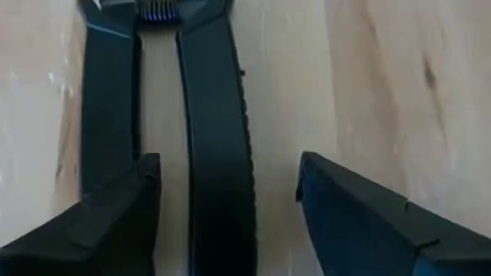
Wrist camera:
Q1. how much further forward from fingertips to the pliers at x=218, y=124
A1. 0.8 centimeters

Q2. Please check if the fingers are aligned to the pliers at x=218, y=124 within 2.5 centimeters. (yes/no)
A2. yes

